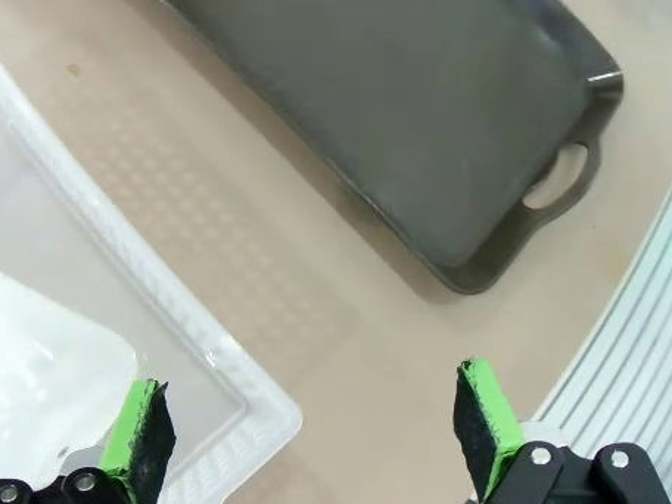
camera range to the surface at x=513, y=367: 37 cm
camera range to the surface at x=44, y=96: 31 cm
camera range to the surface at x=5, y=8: 31 cm
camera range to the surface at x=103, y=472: 9 cm
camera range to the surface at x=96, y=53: 33 cm
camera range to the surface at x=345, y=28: 38 cm
